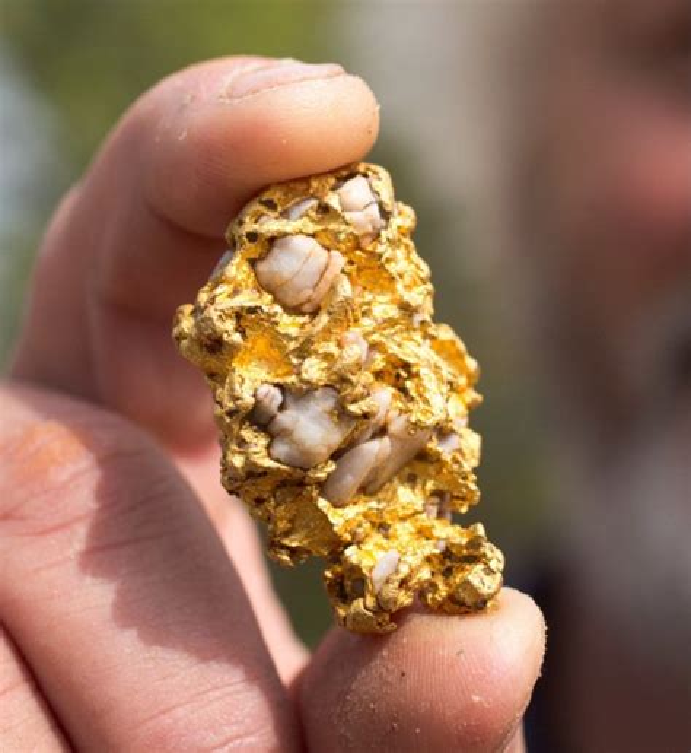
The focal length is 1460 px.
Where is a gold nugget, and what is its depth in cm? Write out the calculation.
Location: (346, 400)
Edge pixels: (280, 186), (394, 628)
Apparent span = √((394 − 280)² + (628 − 186)²) = 456 px
Physical span ≈ 4.5 cm
Distance = focal length × physical span / apparent span = 1460 × 4.5 / 456 = 14.4 cm
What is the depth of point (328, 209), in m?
0.147
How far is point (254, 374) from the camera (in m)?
0.143
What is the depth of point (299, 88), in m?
0.155
